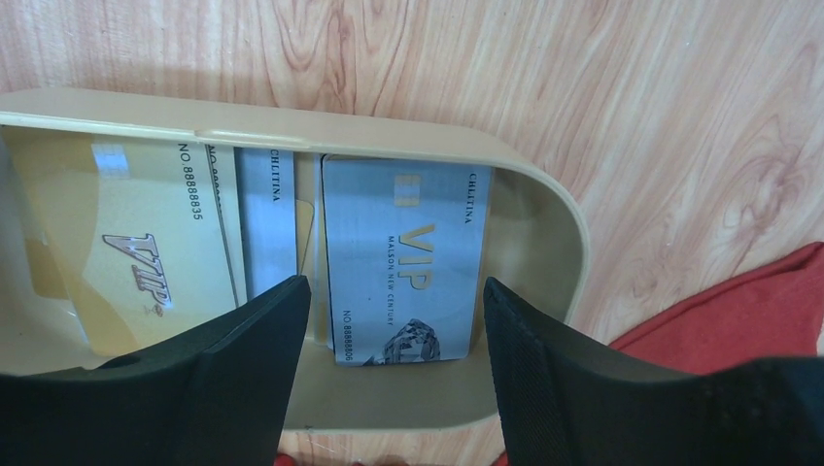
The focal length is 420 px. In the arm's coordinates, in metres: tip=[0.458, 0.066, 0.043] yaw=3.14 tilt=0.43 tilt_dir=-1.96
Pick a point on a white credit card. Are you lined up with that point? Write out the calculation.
White credit card: pixel (404, 204)
Spot straight below the gripper: (390, 278)
Offset right in the image: about 0.005 m
Offset up in the image: about 0.029 m
Image right, in the arm's axes = (cos(yaw), sin(yaw)) = (cos(3.14), sin(3.14)) = (-1.000, 0.002)
Image up, in the arm's axes = (-sin(yaw), cos(yaw)) = (-0.002, -1.000)
Move = offset right * image right + offset up * image up = 0.005 * (-1.000, 0.002) + 0.029 * (-0.002, -1.000) = (-0.005, -0.029) m
Target = tip + move = (0.458, 0.066) + (-0.005, -0.029) = (0.453, 0.037) m
Length of the move = sqrt((-0.005)^2 + (-0.029)^2) = 0.029 m
Lined up (within 0.02 m)? 0.029 >= 0.02, so no
